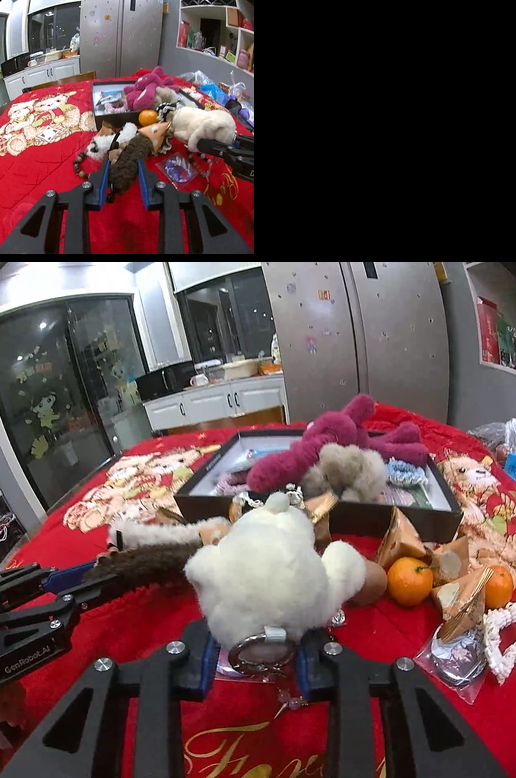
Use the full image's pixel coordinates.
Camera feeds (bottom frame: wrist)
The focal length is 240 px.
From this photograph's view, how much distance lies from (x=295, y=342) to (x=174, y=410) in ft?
4.077

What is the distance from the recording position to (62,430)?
127.1 cm

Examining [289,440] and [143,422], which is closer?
[289,440]

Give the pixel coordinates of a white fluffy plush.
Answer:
(270, 564)

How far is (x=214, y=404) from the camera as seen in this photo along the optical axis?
1726mm

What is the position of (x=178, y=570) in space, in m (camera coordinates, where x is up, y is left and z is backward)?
(-0.039, 0.062, -0.179)

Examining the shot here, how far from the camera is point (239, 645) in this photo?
0.229 ft

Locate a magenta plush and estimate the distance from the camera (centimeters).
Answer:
[337, 436], 26.0 centimeters

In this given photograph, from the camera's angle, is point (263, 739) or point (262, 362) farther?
point (262, 362)

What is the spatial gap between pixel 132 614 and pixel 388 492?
0.304 meters

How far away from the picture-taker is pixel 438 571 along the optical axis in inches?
6.04

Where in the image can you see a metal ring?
(258, 653)

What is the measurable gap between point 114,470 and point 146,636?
1.558 ft

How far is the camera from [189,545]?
0.621 feet

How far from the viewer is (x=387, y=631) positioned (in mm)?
145

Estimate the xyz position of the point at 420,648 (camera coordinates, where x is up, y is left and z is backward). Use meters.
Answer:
(-0.088, -0.116, -0.126)

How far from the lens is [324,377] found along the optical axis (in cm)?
105.5

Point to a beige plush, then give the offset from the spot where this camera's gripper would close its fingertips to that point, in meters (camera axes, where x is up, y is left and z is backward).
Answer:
(350, 468), offset (0.097, -0.093, -0.102)

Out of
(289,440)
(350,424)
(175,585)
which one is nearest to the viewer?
(175,585)

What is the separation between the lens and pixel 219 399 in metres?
1.689

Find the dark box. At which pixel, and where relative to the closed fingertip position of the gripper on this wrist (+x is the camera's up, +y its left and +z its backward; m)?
(377, 520), offset (0.046, -0.112, -0.080)

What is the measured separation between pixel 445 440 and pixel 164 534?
50.4 cm

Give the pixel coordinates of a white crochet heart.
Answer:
[512,636]
